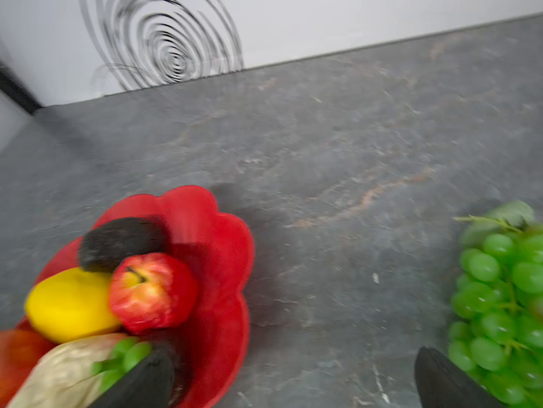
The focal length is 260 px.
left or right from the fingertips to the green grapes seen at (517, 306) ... right
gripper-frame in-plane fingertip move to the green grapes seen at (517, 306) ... 14.8 cm to the right, 3.6 cm down
